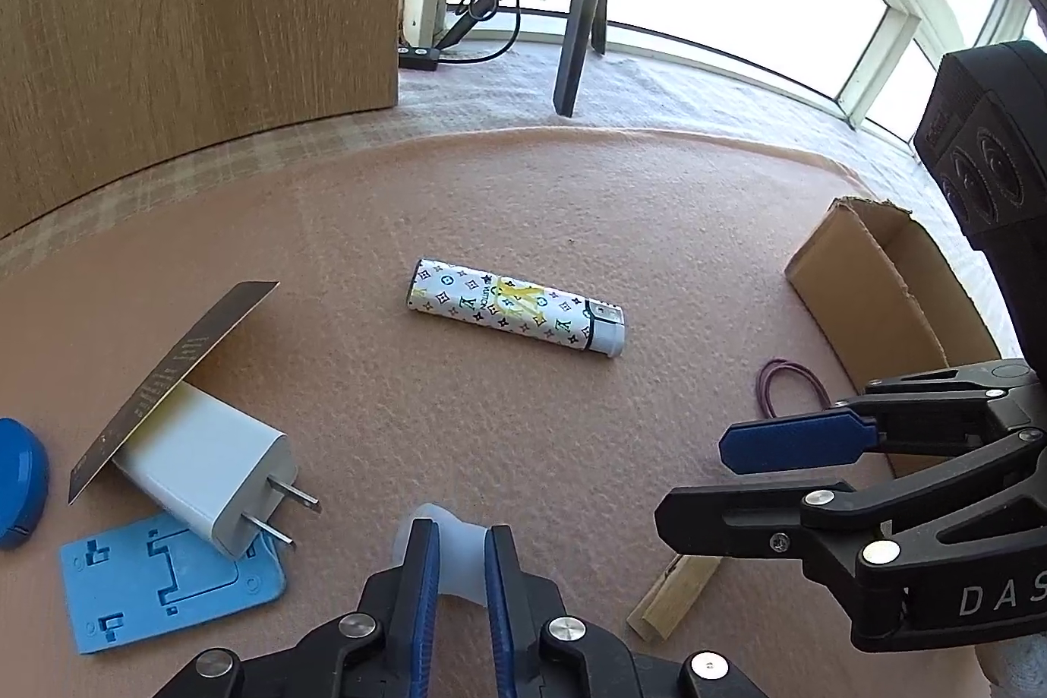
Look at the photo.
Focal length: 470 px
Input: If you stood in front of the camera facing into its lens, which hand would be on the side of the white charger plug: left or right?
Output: Right
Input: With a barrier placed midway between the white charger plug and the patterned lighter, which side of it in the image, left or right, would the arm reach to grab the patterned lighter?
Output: Right
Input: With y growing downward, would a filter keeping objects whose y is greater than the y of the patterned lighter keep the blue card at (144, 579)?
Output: Yes
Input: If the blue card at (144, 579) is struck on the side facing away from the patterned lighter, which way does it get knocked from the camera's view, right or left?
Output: Right
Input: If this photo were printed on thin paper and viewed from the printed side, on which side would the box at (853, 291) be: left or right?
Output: Right
